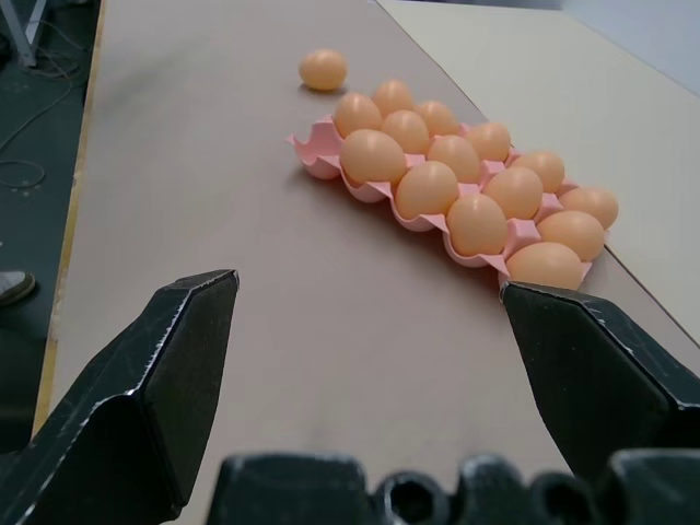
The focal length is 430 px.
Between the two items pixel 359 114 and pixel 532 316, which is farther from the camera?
pixel 359 114

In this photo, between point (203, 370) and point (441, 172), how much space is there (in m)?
0.244

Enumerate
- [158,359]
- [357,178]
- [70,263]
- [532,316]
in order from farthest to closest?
[357,178] > [70,263] > [532,316] > [158,359]

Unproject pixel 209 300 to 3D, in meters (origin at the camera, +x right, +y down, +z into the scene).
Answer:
(-0.025, 0.007, 0.082)

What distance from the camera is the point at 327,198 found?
1.078ft

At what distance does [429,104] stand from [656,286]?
222 millimetres

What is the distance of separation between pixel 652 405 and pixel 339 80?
1.438 ft

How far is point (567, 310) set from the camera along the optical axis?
0.254ft

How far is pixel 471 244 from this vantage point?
273 mm

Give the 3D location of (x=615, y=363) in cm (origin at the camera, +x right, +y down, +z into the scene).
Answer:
(4.1, 1.6, 6.5)

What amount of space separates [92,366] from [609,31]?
0.906m

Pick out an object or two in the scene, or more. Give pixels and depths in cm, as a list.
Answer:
- egg carton [327, 139]: 34.7 cm

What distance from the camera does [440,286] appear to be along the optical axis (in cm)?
28.5

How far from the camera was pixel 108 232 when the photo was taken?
0.270 meters

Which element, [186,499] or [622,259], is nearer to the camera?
[186,499]

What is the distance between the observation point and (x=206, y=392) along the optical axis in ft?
0.254

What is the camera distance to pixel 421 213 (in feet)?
0.937

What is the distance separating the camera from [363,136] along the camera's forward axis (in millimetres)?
302
